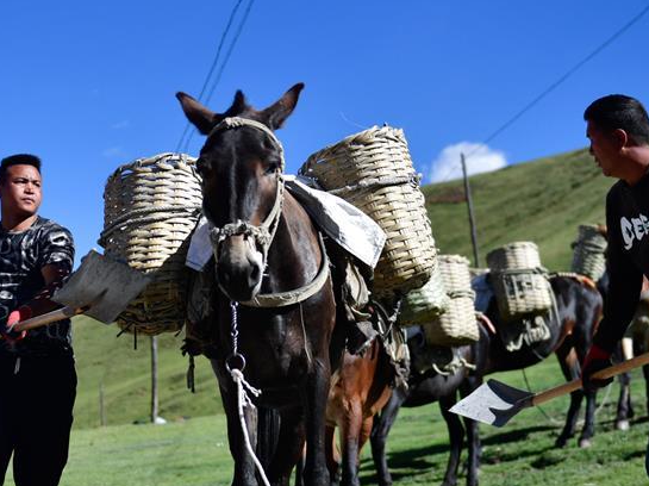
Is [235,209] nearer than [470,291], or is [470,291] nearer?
[235,209]

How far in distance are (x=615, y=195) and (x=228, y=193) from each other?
2.28 meters

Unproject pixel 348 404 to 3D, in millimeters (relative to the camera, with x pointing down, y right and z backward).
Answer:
(1549, 230, -8657)

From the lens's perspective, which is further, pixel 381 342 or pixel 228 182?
pixel 381 342

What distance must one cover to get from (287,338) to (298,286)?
330 mm

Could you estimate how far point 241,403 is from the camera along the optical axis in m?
5.20

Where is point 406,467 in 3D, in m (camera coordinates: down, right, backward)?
(3.94, 1.45, -15.88)

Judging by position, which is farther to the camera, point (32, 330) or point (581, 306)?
point (581, 306)

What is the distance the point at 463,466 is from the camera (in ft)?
48.9

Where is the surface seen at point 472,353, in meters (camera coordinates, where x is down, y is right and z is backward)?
(1.65, 2.21, -13.39)

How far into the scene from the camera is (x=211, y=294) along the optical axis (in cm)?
564

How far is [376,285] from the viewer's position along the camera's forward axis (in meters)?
6.88

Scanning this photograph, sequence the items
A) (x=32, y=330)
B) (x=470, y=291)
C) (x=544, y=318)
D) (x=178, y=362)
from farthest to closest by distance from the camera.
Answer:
(x=178, y=362) > (x=544, y=318) > (x=470, y=291) > (x=32, y=330)

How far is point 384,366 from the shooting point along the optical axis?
924 centimetres

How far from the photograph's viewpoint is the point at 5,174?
20.7 ft

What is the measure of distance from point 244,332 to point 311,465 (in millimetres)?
943

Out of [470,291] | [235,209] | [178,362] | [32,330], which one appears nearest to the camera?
[235,209]

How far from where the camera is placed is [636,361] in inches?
197

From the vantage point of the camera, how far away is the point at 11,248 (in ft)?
20.6

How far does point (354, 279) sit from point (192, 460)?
50.5ft

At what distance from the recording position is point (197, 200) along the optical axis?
632 cm

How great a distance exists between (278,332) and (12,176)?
90.7 inches

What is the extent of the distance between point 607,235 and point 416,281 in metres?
1.94
